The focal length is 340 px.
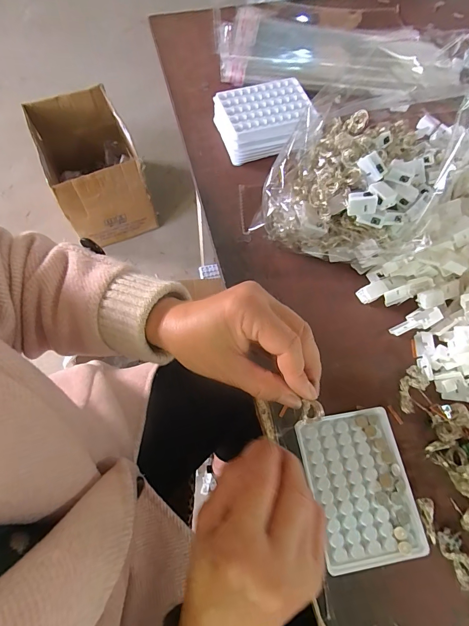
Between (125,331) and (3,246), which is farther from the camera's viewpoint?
(3,246)

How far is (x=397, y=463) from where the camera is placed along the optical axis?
33.3 cm

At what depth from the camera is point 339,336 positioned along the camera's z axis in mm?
396

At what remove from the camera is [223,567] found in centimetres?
19.1

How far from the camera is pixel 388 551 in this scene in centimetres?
30.9

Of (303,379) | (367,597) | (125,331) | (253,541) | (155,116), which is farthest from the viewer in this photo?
(155,116)

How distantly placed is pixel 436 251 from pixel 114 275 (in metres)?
0.35

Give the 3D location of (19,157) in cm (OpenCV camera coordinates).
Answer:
(-89.7, -65.0, 143.6)

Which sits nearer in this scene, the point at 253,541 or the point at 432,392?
the point at 253,541

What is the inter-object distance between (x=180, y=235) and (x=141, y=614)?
1116mm

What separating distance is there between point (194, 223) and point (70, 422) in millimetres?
1089

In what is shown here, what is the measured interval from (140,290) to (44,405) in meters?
0.11

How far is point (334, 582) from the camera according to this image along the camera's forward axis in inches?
11.75

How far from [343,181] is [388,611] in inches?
15.81

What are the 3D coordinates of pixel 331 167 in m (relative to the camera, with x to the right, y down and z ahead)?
(0.107, -0.160, 0.379)

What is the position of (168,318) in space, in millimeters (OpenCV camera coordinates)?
(-51, 4, 266)

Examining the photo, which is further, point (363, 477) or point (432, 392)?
point (432, 392)

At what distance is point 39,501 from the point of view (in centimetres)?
22.0

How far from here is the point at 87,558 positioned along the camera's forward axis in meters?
0.20

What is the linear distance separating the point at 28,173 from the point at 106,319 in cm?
146.0

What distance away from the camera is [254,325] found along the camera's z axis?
227 millimetres

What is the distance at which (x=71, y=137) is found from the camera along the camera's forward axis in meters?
1.21

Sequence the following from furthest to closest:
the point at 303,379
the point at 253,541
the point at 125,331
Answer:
the point at 125,331 > the point at 303,379 > the point at 253,541
